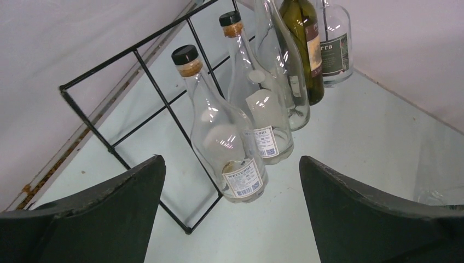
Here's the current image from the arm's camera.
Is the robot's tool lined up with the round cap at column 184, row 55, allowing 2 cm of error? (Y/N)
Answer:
N
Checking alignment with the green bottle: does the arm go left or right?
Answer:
right
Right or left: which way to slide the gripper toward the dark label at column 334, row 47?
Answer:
right
